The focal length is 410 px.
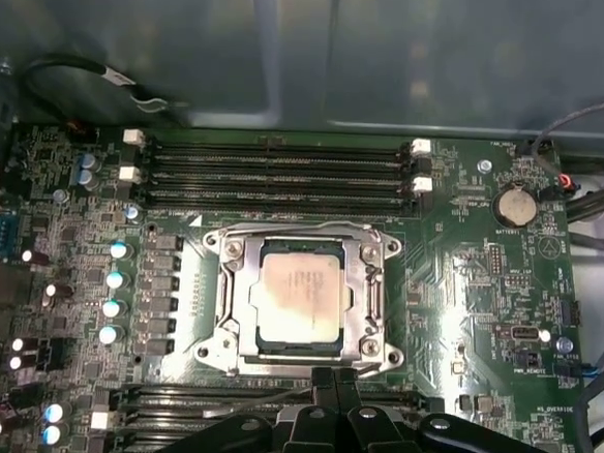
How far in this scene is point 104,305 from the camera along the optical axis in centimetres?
19.7

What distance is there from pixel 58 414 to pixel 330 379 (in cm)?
13.4

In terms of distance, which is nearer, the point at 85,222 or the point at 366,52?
the point at 366,52

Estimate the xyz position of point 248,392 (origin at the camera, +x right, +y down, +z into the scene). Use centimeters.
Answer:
(-2.5, 7.9, 19.6)

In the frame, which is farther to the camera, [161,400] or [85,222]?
[85,222]

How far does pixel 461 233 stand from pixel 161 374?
16.8cm

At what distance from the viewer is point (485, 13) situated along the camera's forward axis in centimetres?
13.9

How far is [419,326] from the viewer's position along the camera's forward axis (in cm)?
20.6

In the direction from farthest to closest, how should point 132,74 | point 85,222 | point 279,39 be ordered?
point 85,222, point 132,74, point 279,39

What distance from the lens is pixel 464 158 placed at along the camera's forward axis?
225 mm

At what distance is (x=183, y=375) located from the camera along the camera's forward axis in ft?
0.653

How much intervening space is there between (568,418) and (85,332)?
0.242 m

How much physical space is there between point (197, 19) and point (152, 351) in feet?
0.481

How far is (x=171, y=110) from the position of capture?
216 mm

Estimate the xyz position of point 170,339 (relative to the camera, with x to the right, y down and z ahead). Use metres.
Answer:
(-0.064, 0.055, 0.200)

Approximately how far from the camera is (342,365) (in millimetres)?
196

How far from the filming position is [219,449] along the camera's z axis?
0.308 feet
